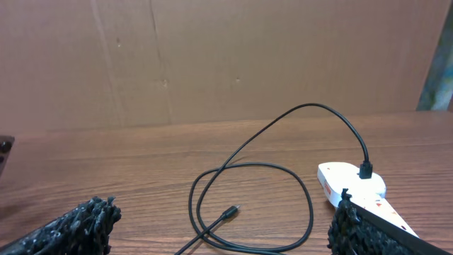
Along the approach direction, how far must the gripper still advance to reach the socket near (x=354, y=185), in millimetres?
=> 159 mm forward.
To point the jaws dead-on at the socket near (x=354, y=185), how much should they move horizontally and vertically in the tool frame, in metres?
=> It's 0.162 m right and 0.115 m down.
